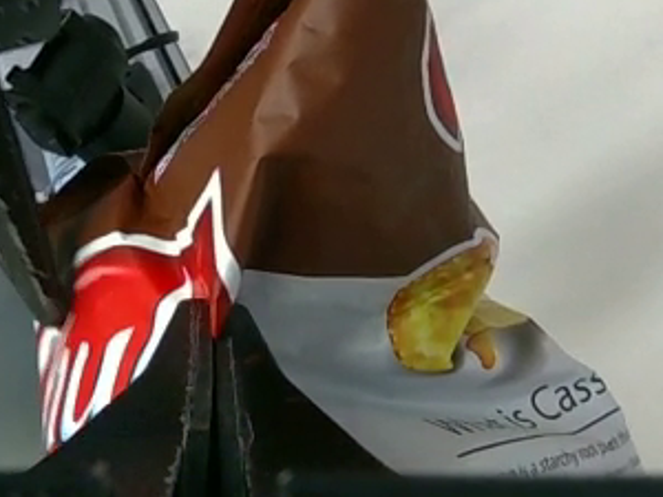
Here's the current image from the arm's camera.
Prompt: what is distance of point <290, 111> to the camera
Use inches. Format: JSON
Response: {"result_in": 5}

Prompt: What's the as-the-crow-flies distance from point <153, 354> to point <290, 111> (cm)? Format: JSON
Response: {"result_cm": 5}

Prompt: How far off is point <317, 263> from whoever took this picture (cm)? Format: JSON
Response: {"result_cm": 14}

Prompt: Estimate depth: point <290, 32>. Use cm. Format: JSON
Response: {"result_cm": 14}

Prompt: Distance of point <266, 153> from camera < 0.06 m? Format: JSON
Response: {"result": false}

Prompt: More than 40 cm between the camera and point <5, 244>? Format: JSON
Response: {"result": false}

